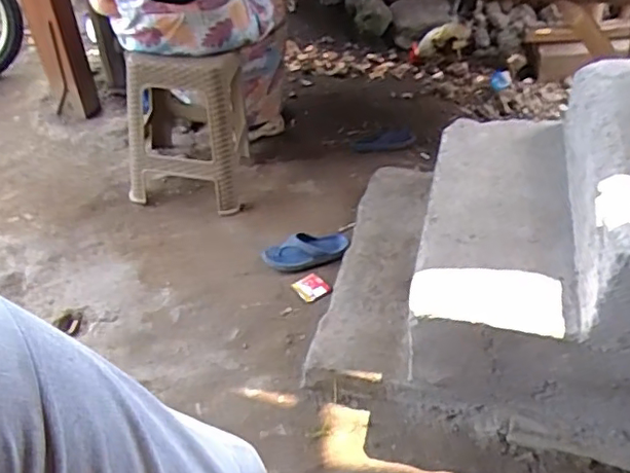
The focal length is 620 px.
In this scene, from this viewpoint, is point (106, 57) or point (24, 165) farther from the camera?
point (106, 57)

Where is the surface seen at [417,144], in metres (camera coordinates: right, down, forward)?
(0.414, -0.370, 2.513)

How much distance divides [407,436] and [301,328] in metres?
0.418

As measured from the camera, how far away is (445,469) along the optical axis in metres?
1.291

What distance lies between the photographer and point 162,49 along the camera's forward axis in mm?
1831

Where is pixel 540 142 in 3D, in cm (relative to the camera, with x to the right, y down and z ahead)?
(62.5, -26.1, 173.7)

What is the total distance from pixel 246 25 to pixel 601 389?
4.371 feet

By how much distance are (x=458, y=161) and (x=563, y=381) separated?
680mm

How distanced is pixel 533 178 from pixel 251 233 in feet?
2.853

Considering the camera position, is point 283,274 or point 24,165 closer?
point 283,274

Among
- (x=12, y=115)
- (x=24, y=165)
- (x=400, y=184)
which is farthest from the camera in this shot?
(x=12, y=115)

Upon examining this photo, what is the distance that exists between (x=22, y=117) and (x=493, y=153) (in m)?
1.863

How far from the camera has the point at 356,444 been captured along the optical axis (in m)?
1.334

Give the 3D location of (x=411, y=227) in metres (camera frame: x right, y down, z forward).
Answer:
(0.294, -0.026, 1.894)

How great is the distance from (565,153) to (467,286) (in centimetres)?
62.5

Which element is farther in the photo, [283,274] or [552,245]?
[283,274]

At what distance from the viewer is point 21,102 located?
102.63 inches

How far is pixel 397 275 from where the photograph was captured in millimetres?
1672

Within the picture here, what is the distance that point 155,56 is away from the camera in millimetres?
1819

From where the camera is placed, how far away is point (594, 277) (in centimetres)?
114.0

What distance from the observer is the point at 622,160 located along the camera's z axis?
1264 mm

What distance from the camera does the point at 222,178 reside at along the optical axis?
1.973 m

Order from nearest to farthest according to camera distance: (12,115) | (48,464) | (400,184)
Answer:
(48,464)
(400,184)
(12,115)
